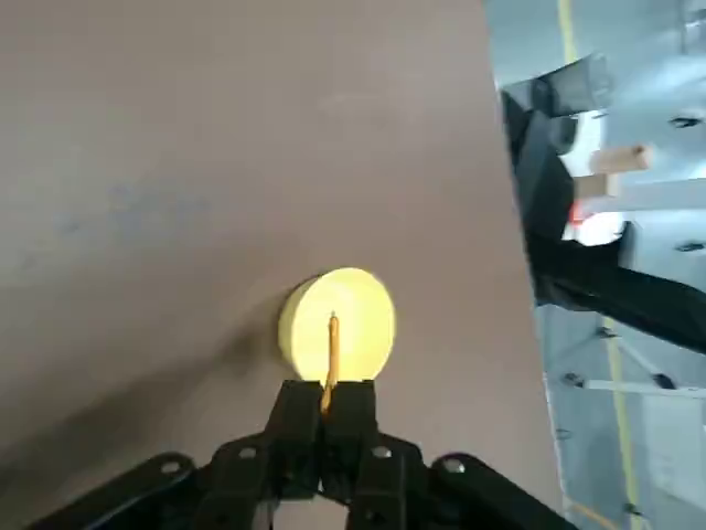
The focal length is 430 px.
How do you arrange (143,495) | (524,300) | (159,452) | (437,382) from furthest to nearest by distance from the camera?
(524,300)
(437,382)
(159,452)
(143,495)

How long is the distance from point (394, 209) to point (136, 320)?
0.286 metres

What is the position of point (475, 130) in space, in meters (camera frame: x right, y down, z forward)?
(0.161, -0.186, 0.572)

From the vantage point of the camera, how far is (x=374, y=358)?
0.427 m

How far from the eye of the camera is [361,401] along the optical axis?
0.430 feet

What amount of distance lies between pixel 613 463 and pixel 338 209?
10.117ft

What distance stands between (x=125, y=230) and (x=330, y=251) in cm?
18.7

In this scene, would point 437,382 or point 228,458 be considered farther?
point 437,382

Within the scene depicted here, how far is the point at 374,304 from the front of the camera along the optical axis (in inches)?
16.98

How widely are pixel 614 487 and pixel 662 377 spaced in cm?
115.9

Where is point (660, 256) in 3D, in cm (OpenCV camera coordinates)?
(145.4, -6.2, 202.4)

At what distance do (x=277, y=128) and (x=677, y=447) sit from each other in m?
2.532

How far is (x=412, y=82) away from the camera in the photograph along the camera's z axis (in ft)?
1.631

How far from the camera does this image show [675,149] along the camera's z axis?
121.38 inches

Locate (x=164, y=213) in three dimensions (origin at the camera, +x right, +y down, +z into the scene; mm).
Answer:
(-151, -44, 336)

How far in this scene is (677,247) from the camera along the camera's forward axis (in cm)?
178.7

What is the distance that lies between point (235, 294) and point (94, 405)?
0.132 m

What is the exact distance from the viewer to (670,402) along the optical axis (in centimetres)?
199.6

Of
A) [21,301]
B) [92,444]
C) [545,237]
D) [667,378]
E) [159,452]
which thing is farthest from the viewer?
[667,378]

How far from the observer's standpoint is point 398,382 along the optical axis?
49.8cm

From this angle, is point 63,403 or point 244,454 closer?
point 244,454

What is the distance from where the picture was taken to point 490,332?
0.607m

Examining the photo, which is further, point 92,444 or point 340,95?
point 340,95
